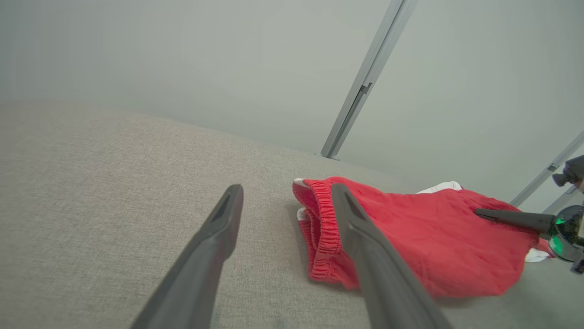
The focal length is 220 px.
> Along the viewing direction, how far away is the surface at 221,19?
Depth: 20.9 in.
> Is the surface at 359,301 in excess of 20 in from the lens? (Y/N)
N
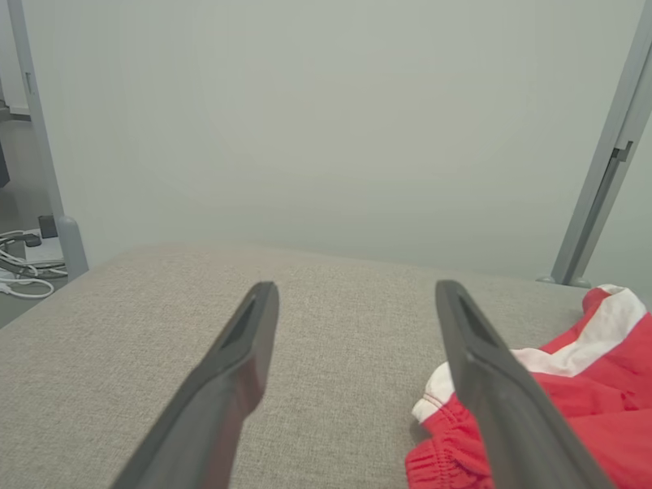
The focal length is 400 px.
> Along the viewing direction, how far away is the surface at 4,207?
Depth: 65.7 in.
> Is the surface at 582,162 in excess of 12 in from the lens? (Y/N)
Y
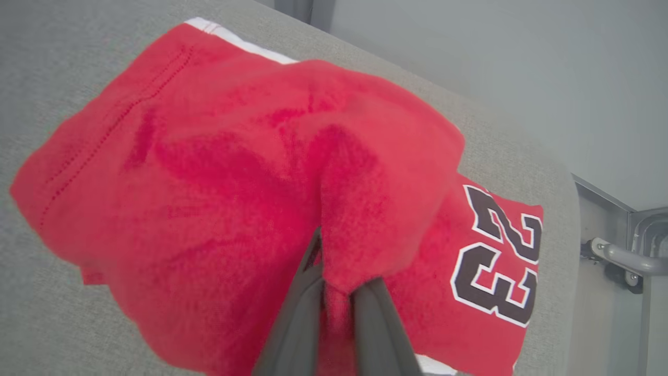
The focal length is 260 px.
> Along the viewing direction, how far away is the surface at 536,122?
Depth: 19.5 in.
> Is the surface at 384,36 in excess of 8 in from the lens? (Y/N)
Y
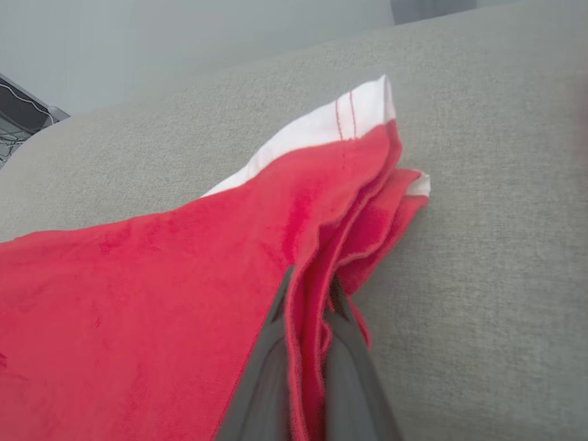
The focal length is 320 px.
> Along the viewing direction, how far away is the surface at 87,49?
Depth: 26.9 in.
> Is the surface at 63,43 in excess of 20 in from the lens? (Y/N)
Y
